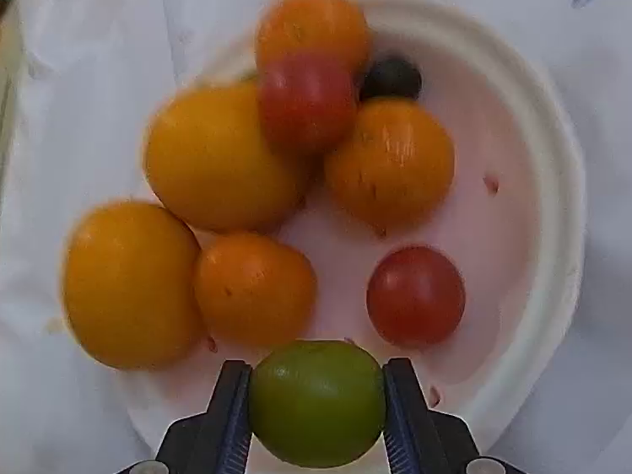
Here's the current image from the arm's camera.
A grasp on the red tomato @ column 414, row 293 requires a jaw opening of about 3.0 centimetres.
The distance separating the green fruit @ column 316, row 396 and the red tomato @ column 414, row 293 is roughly 5.5 centimetres.
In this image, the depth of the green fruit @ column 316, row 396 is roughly 10.7 centimetres.
